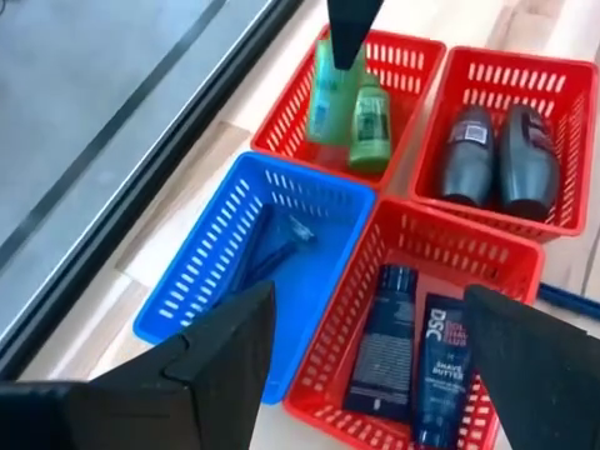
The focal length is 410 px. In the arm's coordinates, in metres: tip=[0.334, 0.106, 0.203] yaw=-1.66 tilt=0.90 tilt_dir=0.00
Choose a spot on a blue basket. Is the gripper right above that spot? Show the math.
Blue basket: pixel (331, 201)
Spot straight below the gripper: (380, 403)
Gap right in the image: about -0.028 m
Gap up in the image: about 0.139 m
Image right, in the arm's axes = (cos(yaw), sin(yaw)) = (cos(-1.66), sin(-1.66)) = (-0.089, -0.996)
Image up, in the arm's axes = (-sin(yaw), cos(yaw)) = (0.996, -0.089)
Move = gap right * image right + gap up * image up = -0.028 * (-0.089, -0.996) + 0.139 * (0.996, -0.089) = (0.141, 0.016) m
Target = tip + move = (0.334, 0.106) + (0.141, 0.016) = (0.475, 0.122) m
Distance to move = sqrt(0.141^2 + 0.016^2) = 0.142 m
Lined up (within 0.02 m)? 0.142 >= 0.02, so no
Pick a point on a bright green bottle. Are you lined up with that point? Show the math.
Bright green bottle: pixel (370, 150)
Spot straight below the gripper: (380, 403)
Gap right in the image: about 0.003 m
Gap up in the image: about 0.187 m
Image right, in the arm's axes = (cos(yaw), sin(yaw)) = (cos(-1.66), sin(-1.66)) = (-0.089, -0.996)
Image up, in the arm's axes = (-sin(yaw), cos(yaw)) = (0.996, -0.089)
Move = gap right * image right + gap up * image up = 0.003 * (-0.089, -0.996) + 0.187 * (0.996, -0.089) = (0.186, -0.020) m
Target = tip + move = (0.334, 0.106) + (0.186, -0.020) = (0.520, 0.086) m
Distance to move = sqrt(0.186^2 + (-0.020)^2) = 0.187 m
Lined up (within 0.02 m)? 0.187 >= 0.02, so no
